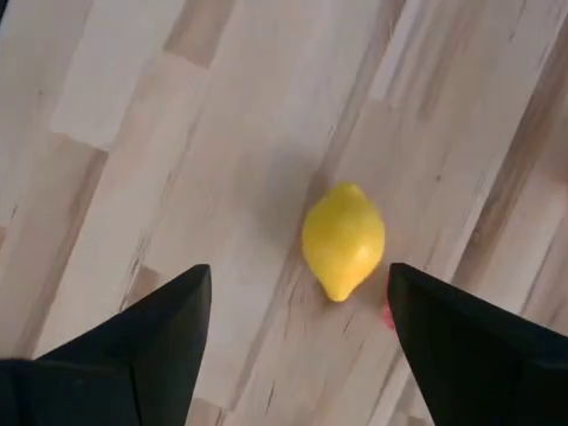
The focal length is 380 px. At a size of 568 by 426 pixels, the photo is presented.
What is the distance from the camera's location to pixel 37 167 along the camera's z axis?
229mm

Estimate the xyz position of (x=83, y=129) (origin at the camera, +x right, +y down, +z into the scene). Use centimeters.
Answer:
(-12.3, -5.1, 22.8)

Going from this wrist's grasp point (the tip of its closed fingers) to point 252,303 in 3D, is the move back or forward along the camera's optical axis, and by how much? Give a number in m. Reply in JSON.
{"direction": "forward", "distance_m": 0.121}

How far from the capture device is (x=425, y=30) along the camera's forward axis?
0.740ft

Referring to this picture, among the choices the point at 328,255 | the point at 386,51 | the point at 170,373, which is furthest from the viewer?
the point at 386,51

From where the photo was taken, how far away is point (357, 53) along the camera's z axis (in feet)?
0.742

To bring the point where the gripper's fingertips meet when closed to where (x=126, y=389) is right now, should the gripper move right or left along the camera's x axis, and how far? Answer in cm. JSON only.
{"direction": "left", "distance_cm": 2.9}

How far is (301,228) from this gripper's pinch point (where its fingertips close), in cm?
12.0

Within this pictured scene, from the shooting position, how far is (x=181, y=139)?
0.228 meters

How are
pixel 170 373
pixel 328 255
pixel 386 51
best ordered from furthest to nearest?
pixel 386 51 → pixel 328 255 → pixel 170 373

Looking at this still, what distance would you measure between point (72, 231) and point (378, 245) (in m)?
0.181

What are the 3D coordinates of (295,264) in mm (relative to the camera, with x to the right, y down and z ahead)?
(6, 31, 230)

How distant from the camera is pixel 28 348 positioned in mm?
232

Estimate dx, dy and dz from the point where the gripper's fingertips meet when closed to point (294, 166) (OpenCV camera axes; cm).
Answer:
(0.0, -4.7, 11.9)

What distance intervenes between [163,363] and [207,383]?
18.2 centimetres

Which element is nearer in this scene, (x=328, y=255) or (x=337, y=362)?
(x=328, y=255)

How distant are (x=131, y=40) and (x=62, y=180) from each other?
3.74 inches

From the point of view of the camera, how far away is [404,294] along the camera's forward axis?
0.095 m

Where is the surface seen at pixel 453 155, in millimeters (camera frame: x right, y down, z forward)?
(98, -33, 227)

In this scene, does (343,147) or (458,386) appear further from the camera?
(343,147)

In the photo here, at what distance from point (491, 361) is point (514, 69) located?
0.216 meters

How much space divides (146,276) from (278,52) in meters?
0.156

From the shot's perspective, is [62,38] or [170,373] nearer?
[170,373]

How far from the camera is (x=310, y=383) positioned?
232 mm

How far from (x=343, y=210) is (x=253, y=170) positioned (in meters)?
0.062

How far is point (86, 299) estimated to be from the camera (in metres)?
0.231

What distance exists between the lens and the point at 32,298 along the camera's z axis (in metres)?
0.231
